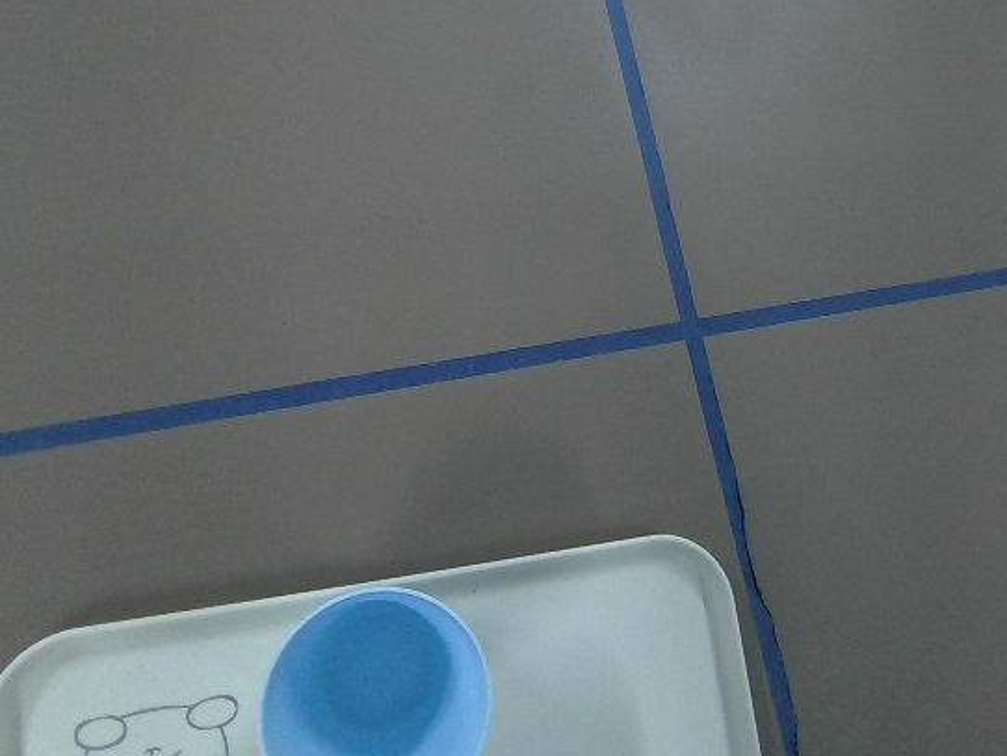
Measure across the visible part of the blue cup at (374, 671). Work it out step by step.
Physical span ≈ 8.3 cm
Edges: (272, 671), (487, 671)
Span in pixels = 487 - 272 = 215 px
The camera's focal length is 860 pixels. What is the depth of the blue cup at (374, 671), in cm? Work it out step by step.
Depth = focal length × physical span / span in pixels = 860 × 8.3 / 215 = 33.2 cm
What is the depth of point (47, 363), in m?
0.370
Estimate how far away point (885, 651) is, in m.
0.427
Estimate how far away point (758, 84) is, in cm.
49.4
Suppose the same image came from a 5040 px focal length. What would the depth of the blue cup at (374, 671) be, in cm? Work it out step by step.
Depth = focal length × physical span / span in pixels = 5040 × 8.3 / 215 = 194.6 cm
